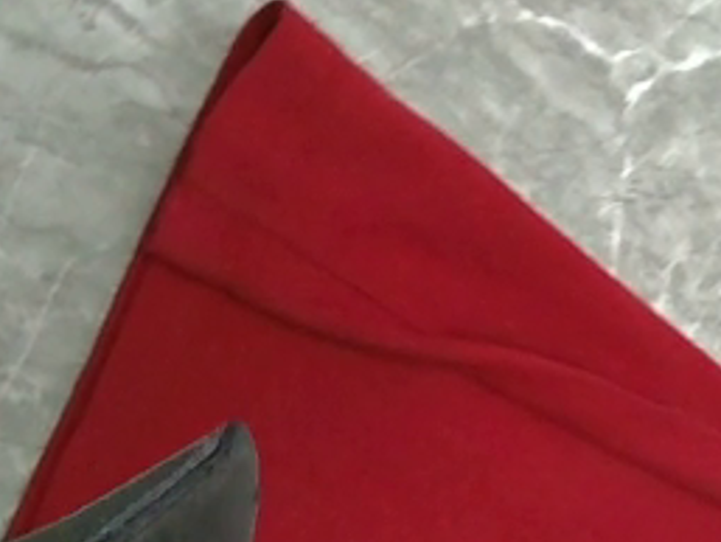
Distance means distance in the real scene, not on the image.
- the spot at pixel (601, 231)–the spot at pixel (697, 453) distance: 9.9 cm
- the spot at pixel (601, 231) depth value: 41.9 cm
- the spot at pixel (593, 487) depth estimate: 40.2 cm
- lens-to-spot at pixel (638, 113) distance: 43.6 cm
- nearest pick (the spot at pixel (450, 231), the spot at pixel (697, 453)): the spot at pixel (450, 231)
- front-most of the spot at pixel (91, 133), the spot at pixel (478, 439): the spot at pixel (91, 133)
